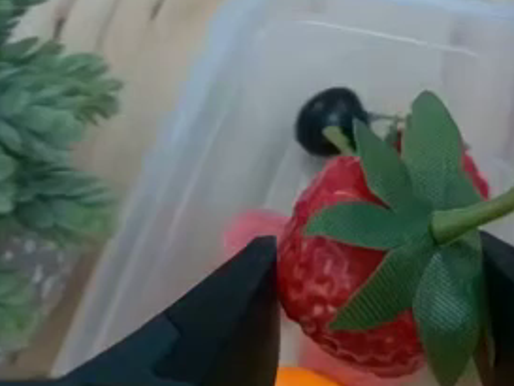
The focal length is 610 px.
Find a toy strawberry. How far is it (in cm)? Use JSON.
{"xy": [379, 249], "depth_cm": 9.0}
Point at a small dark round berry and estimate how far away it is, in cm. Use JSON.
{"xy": [334, 108], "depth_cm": 19.3}
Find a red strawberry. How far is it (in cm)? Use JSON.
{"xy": [326, 268], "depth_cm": 9.3}
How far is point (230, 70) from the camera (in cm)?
17.4
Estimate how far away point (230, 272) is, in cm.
8.9
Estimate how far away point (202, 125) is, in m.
0.169
